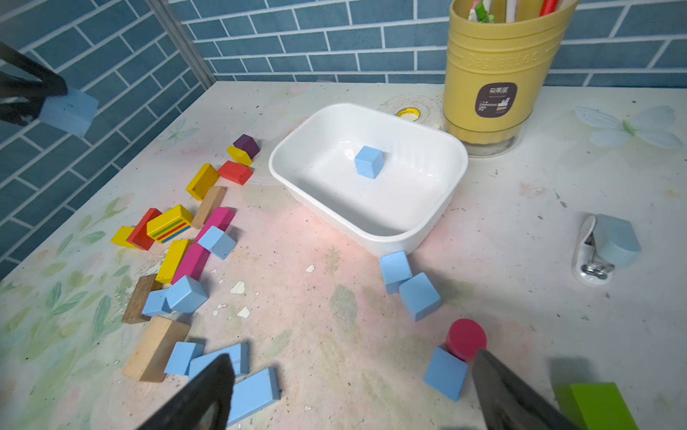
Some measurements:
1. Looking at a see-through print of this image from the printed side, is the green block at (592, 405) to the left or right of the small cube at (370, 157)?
right
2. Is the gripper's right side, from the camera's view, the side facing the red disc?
yes
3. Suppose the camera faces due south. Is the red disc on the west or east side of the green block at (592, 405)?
east
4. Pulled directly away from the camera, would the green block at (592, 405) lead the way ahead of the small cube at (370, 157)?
no
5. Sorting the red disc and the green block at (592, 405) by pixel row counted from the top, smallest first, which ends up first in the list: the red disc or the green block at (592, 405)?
the red disc
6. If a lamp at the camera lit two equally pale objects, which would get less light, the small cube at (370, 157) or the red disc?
the small cube
